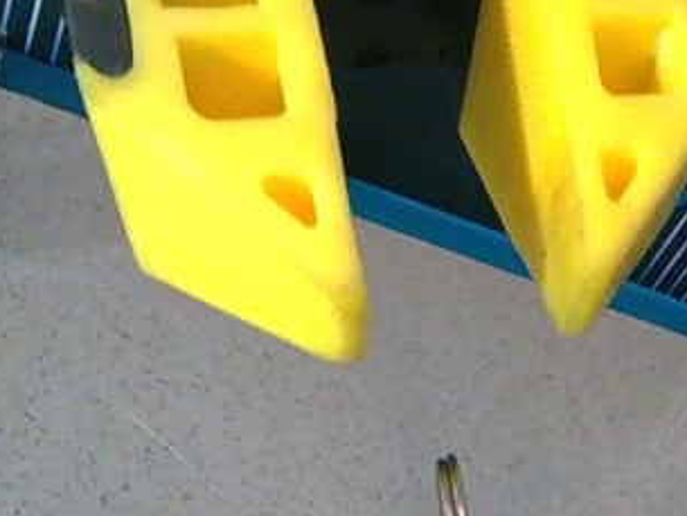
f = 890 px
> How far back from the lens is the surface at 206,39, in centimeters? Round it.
10 centimeters from the camera.
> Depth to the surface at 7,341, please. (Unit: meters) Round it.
The surface at 7,341 sits about 0.45 meters away.
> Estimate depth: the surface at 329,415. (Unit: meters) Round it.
I'd say 0.50 meters.
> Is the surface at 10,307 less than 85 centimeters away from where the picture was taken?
yes
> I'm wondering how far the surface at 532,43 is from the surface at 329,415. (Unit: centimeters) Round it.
Around 41 centimeters, point to point.
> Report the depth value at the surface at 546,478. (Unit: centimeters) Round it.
Its depth is about 53 centimeters.
